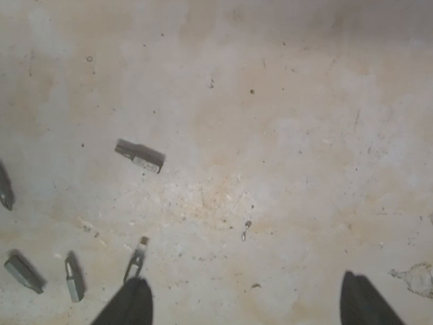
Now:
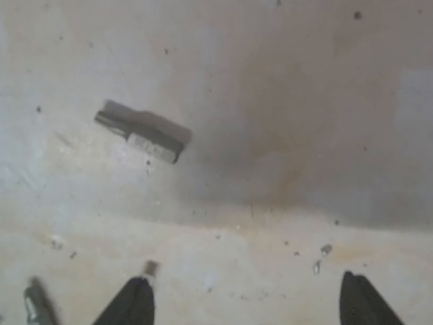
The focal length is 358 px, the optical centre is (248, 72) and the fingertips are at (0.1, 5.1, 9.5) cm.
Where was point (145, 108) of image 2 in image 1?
[140, 143]
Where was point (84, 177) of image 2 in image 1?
[106, 184]
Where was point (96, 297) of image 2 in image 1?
[108, 263]
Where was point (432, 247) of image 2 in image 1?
[309, 220]
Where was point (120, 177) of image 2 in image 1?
[127, 183]
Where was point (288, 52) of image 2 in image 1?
[218, 111]
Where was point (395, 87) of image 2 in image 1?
[275, 127]
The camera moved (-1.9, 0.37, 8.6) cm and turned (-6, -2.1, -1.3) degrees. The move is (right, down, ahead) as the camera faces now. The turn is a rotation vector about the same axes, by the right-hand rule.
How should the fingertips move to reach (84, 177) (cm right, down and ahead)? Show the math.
Match in image 1: (106, 184)
Lens distortion: small
With the camera's turn undone = (106, 184) rotated by (6, 2.1, 1.3) degrees = (122, 140)
Shift in x = 122 - 84 = 38 px
Pixels from centre = 122 - 248 = -126 px
Depth = (focal length * move right - pixels from centre * move ahead) / shift = (358 * (-1.9) - (-126) * 8.6) / 38 = (-680.2 - (-1083.6)) / 38 = 403.4 / 38 = 10.6 cm
Right of the camera ≈ -4.8 cm
Down from the camera ≈ 2.8 cm
From the fingertips = (right, down, depth) - fingertips = (-4.8, 2.8, 10.6) - (0.1, 5.1, 9.5) = (-4.9, -2.3, 1.1) cm
Between the fingers? no
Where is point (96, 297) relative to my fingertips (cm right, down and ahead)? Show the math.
Match in image 1: (108, 263)
Lens distortion: small
With the camera's turn undone = (108, 263) rotated by (6, 2.1, 1.3) degrees = (125, 212)
Shift in y = 212 - 297 = -85 px
Pixels from centre = 212 - 72 = 140 px
Depth = (focal length * move down - pixels from centre * move ahead) / shift = (358 * 0.37 - 140 * 8.6) / (-85) = (132.46 - 1204) / (-85) = -1071.54 / (-85) = 12.6 cm
Right of the camera ≈ -5.4 cm
Down from the camera ≈ 7.4 cm
From the fingertips = (right, down, depth) - fingertips = (-5.4, 7.4, 12.6) - (0.1, 5.1, 9.5) = (-5.5, 2.3, 3.1) cm
Between the fingers? no
